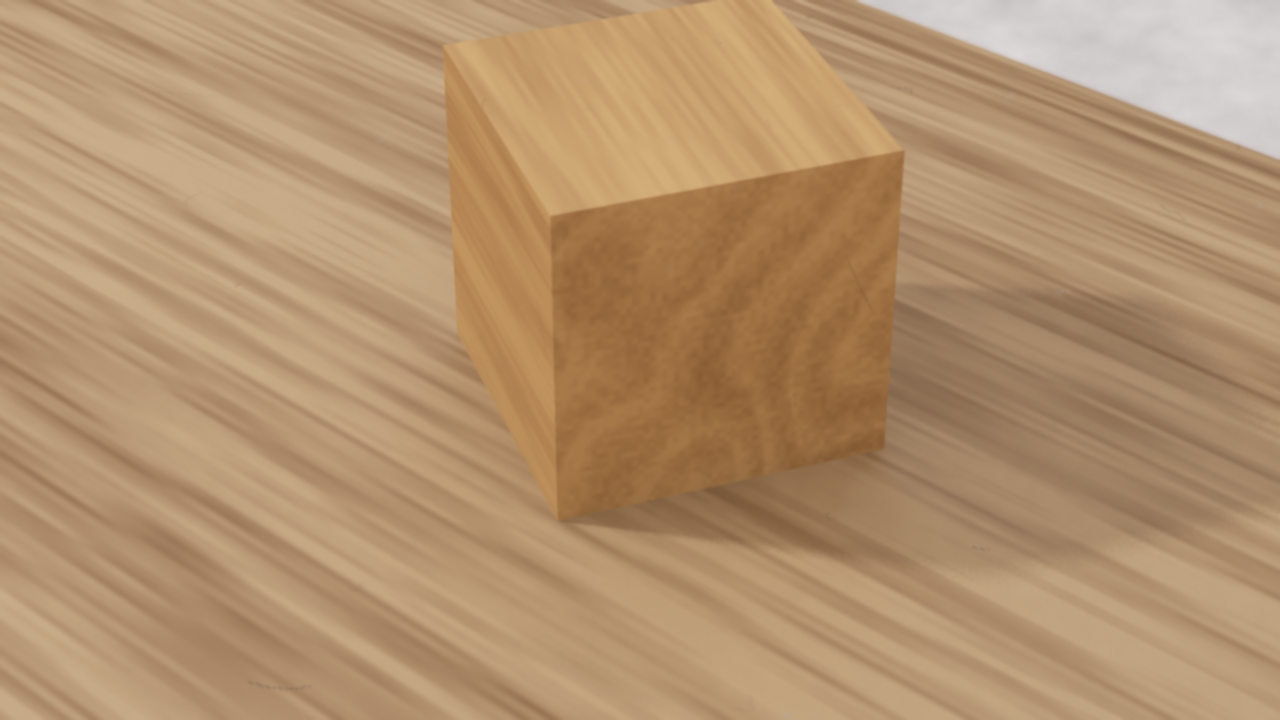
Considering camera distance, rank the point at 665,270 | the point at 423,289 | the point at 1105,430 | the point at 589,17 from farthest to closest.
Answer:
the point at 589,17 → the point at 423,289 → the point at 1105,430 → the point at 665,270

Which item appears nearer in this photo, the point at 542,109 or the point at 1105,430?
the point at 542,109

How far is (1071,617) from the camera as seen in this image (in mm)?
402

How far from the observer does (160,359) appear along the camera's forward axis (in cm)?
46.1

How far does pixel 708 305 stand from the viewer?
1.338 ft

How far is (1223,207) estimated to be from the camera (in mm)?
505

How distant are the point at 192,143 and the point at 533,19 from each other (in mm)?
89

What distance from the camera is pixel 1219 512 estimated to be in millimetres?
424

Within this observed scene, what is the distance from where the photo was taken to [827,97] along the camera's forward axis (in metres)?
0.419

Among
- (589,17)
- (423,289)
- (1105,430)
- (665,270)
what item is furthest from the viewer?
(589,17)

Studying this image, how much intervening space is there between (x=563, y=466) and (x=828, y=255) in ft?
0.182

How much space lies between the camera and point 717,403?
0.420 m

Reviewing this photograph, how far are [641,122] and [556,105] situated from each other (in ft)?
0.050

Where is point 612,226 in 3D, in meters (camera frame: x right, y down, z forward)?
(-0.004, -0.021, 0.393)

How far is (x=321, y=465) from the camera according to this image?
0.435 metres

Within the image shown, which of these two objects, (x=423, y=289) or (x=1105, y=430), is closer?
(x=1105, y=430)

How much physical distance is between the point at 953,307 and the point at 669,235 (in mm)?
95

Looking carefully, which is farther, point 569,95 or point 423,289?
point 423,289

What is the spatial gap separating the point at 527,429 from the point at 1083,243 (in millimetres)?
129

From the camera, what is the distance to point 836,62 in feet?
1.822

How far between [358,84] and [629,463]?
6.29 inches

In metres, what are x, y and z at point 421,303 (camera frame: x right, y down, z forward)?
(-0.041, -0.011, 0.476)

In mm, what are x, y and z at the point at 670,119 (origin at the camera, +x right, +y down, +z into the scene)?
(5, -39, 413)
